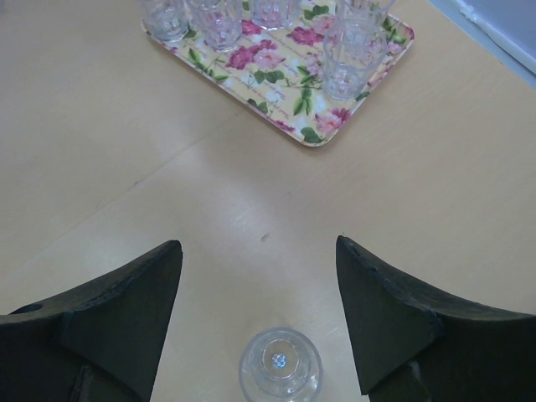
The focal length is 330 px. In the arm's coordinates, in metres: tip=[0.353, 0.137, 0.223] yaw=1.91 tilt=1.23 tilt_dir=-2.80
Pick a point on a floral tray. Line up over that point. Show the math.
Floral tray: at (272, 73)
Spot straight below the gripper: (267, 291)
Error right in the picture ≈ 0.008 m
Error up in the picture ≈ 0.258 m
Picture right, in the arm's axes = (cos(yaw), sin(yaw)) = (cos(1.91), sin(1.91)) = (-0.333, 0.943)
Picture up, in the arm's axes = (-sin(yaw), cos(yaw)) = (-0.943, -0.333)
Move = error right × picture right + error up × picture up = 0.008 × (-0.333, 0.943) + 0.258 × (-0.943, -0.333) = (-0.246, -0.078) m
Goal = tip + move = (0.353, 0.137) + (-0.246, -0.078) = (0.107, 0.059) m
Distance to move = √((-0.246)² + (-0.078)²) = 0.258 m
Already lined up (within 0.02 m)? 0.258 ≥ 0.02, so no
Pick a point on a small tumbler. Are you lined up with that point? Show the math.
Small tumbler: at (354, 45)
Spot straight below the gripper: (267, 291)
Error right in the picture ≈ 0.111 m
Error up in the picture ≈ 0.294 m
Picture right, in the arm's axes = (cos(yaw), sin(yaw)) = (cos(1.91), sin(1.91)) = (-0.333, 0.943)
Picture up, in the arm's axes = (-sin(yaw), cos(yaw)) = (-0.943, -0.333)
Move = error right × picture right + error up × picture up = 0.111 × (-0.333, 0.943) + 0.294 × (-0.943, -0.333) = (-0.314, 0.007) m
Goal = tip + move = (0.353, 0.137) + (-0.314, 0.007) = (0.039, 0.144) m
Distance to move = √((-0.314)² + 0.007²) = 0.314 m
Lined up (within 0.02 m)? 0.314 ≥ 0.02, so no
